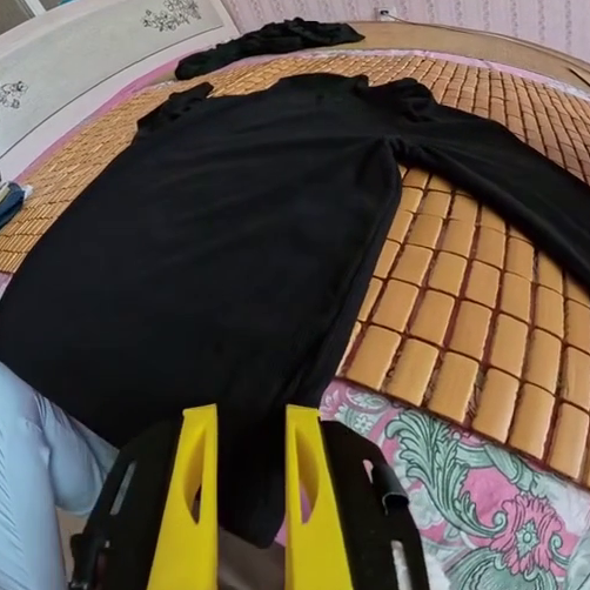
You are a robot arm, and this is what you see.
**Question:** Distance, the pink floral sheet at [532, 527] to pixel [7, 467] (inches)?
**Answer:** 21.7 inches

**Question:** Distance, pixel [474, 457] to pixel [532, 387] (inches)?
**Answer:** 2.4 inches

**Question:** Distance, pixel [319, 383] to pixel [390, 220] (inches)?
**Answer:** 6.3 inches

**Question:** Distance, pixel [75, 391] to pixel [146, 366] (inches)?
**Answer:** 3.9 inches

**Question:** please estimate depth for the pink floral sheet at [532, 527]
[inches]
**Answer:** 4.8 inches

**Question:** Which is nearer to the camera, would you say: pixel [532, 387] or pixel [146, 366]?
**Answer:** Pixel [532, 387]

